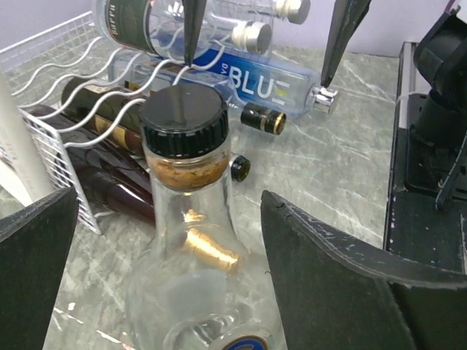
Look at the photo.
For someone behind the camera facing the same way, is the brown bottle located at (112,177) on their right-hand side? No
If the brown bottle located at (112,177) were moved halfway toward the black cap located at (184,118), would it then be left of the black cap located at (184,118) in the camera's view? Yes
